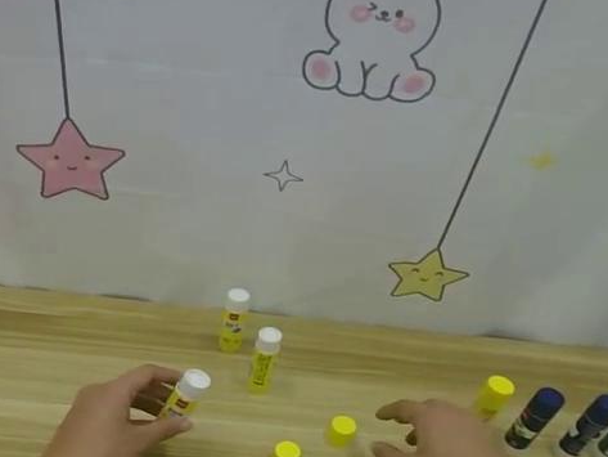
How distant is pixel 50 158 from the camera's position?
62.6 centimetres

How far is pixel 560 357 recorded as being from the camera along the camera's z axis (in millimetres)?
801

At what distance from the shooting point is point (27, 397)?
23.66 inches

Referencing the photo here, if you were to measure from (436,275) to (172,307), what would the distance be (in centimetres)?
31.1

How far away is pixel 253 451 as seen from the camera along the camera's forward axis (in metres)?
0.59

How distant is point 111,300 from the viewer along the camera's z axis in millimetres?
739

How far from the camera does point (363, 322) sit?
2.568ft

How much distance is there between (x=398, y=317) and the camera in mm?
779

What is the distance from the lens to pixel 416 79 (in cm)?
59.4

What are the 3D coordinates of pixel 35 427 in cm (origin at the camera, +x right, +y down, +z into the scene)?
(-26.1, 21.4, 57.3)

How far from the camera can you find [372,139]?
635 millimetres

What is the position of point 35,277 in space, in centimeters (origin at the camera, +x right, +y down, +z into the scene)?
(-32.0, 6.4, 72.0)

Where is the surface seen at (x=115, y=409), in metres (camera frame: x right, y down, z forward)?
(-0.149, 0.159, 0.473)
